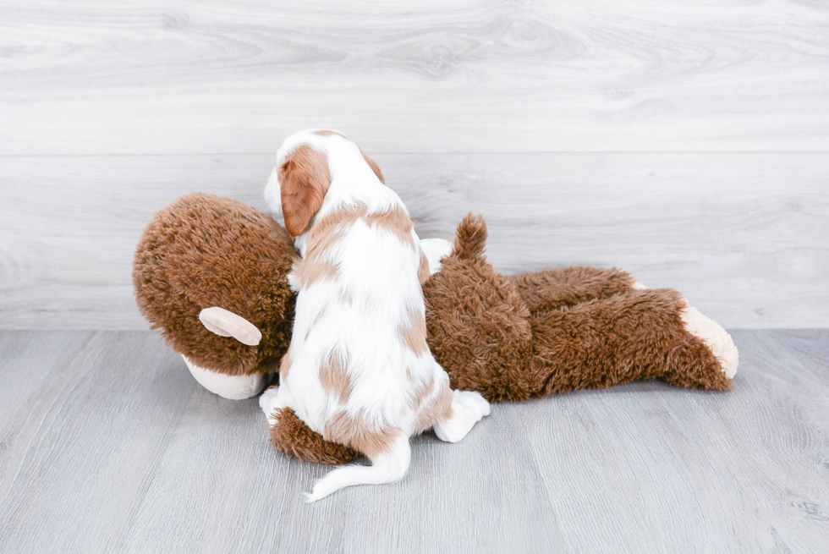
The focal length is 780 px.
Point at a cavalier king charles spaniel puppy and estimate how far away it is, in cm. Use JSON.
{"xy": [359, 313], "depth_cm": 55.6}
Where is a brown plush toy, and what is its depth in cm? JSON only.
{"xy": [458, 316], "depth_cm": 65.2}
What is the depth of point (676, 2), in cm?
68.0
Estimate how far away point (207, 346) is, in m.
0.626
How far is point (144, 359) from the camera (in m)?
0.735
